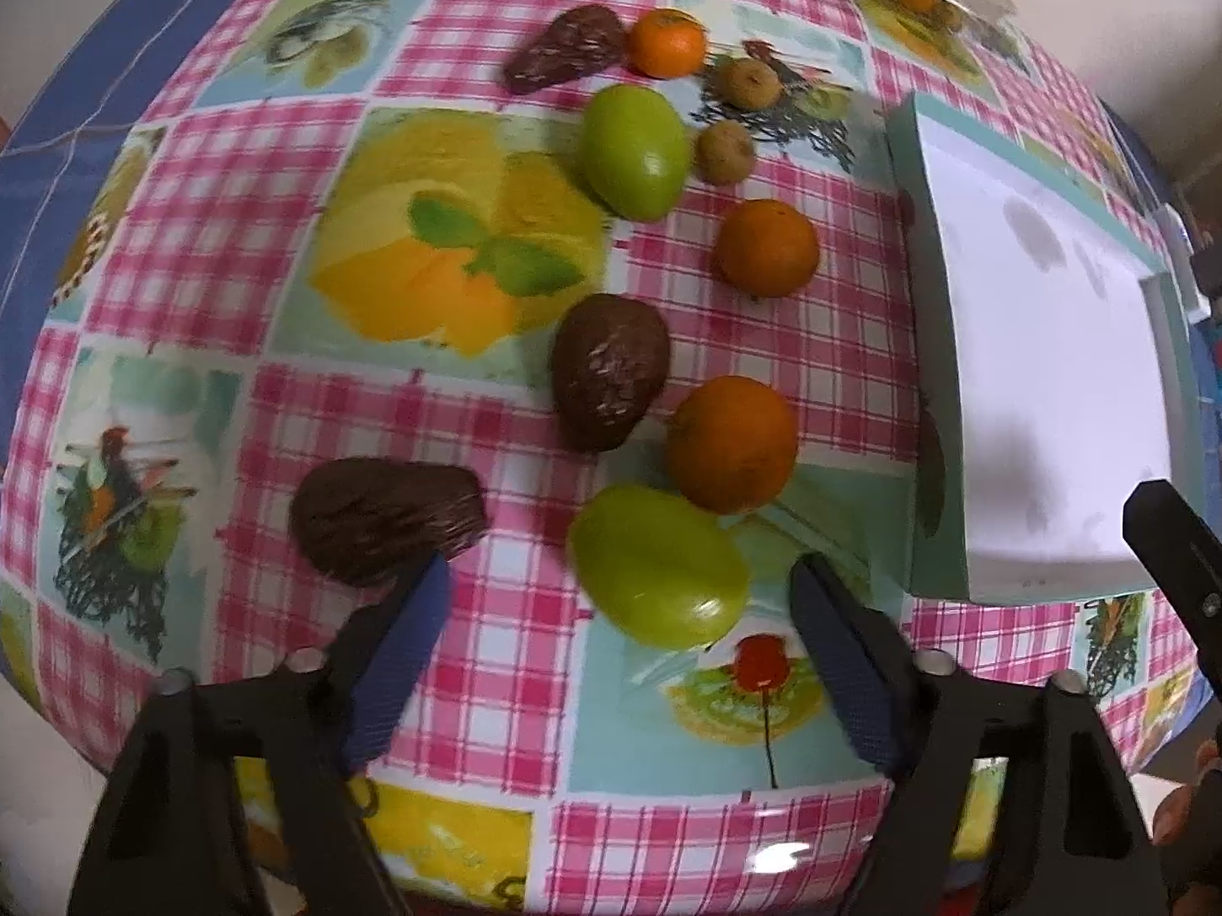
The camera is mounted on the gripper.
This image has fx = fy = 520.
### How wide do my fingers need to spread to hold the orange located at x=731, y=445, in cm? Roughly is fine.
4 cm wide.

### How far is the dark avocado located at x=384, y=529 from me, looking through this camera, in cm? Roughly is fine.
Depth: 12 cm.

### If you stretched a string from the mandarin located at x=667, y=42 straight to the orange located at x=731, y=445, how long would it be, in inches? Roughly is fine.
~7 in

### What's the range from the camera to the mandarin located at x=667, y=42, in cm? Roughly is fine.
18 cm or so.

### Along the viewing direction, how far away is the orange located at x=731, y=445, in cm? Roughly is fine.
The depth is 13 cm.

